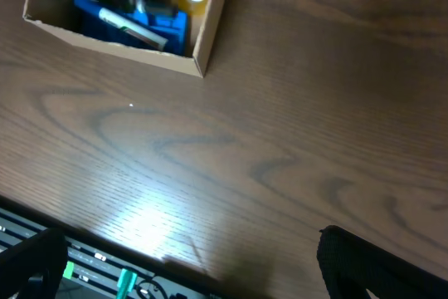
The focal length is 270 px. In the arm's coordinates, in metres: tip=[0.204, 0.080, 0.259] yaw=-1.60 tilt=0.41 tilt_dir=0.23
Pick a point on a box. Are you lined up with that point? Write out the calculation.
Box: at (54, 15)
Going straight down, the gripper lands at: (212, 166)
Offset right in the image ≈ -0.186 m
Offset up in the image ≈ 0.184 m
Image right, in the arm's axes = (cos(yaw), sin(yaw)) = (cos(-1.60), sin(-1.60)) = (-0.029, -1.000)
Image up, in the arm's axes = (-sin(yaw), cos(yaw)) = (1.000, -0.029)
Move = offset right * image right + offset up * image up = -0.186 * (-0.029, -1.000) + 0.184 * (1.000, -0.029) = (0.189, 0.181) m
New position = tip + move = (0.204, 0.080) + (0.189, 0.181) = (0.393, 0.261) m
Length of the move = sqrt(0.189^2 + 0.181^2) = 0.262 m
Lined up (within 0.02 m)? 0.262 >= 0.02, so no
